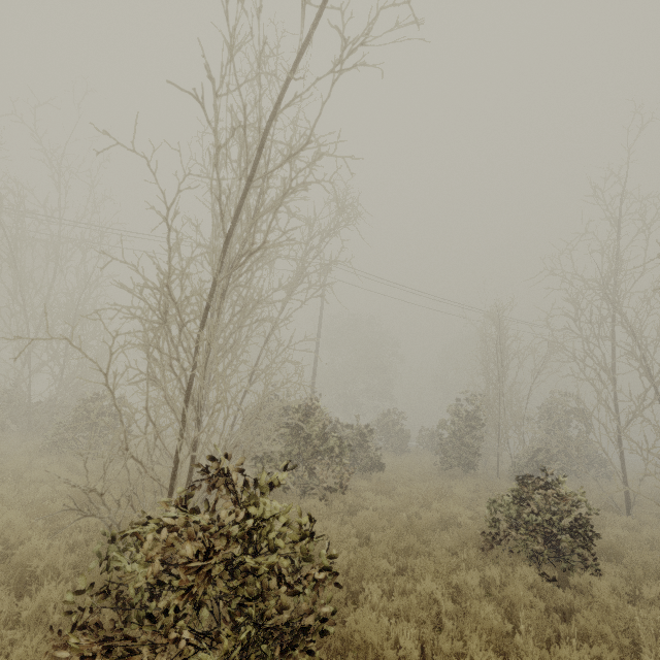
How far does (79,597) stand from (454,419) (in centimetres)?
1539

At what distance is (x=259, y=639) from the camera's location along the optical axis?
2420 mm

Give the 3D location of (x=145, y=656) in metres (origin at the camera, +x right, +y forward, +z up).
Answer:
(-1.45, 2.59, -2.57)

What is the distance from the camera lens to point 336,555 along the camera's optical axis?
2.89 meters

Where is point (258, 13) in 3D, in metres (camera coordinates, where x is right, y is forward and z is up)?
(-0.92, 4.26, 4.08)

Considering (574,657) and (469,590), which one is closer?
(574,657)

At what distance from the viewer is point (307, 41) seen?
3.87 m

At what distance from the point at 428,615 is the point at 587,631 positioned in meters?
2.26

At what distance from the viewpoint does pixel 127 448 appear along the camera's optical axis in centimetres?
476

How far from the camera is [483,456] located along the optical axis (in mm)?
16594

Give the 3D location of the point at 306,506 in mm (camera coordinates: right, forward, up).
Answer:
(-639, 9094, -4874)

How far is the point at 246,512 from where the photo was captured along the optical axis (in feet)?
10.6

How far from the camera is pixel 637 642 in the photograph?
497 centimetres

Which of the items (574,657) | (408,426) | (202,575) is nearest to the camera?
(202,575)

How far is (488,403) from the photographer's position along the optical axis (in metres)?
17.1

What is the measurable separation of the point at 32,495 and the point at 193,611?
8083mm

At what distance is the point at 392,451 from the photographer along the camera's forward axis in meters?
23.2

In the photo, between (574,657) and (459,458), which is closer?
(574,657)

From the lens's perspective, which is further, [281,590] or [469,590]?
[469,590]

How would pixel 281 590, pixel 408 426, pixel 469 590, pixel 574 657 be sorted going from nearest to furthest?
pixel 281 590 < pixel 574 657 < pixel 469 590 < pixel 408 426

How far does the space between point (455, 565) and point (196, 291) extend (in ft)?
25.2

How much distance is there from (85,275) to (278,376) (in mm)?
25803
